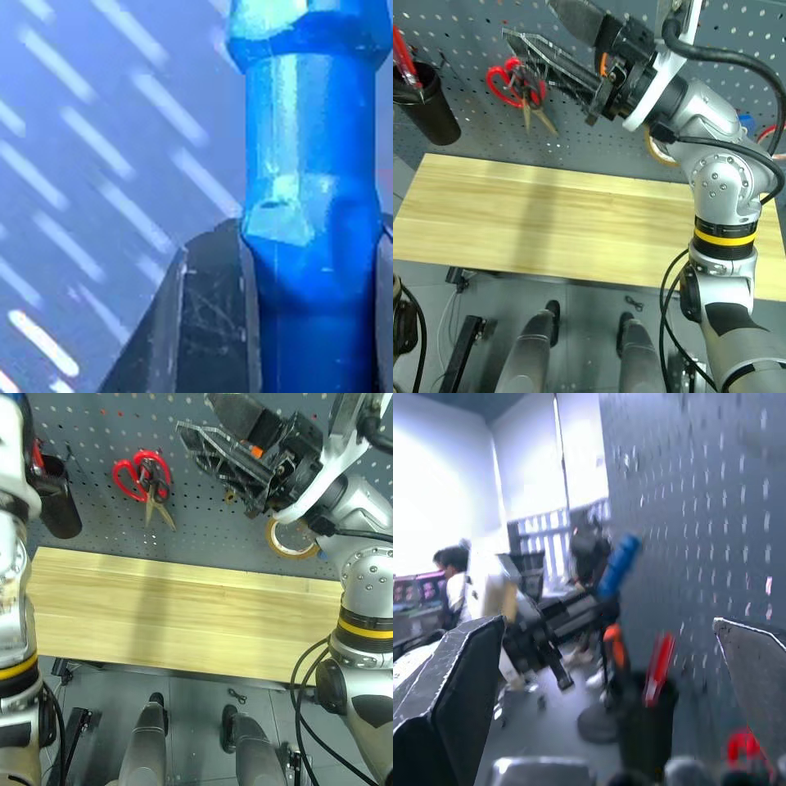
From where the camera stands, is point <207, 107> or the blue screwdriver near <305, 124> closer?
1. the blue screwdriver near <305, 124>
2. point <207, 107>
1
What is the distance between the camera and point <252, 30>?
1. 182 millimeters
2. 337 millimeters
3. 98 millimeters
3
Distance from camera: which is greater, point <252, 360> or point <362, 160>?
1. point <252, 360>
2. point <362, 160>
2
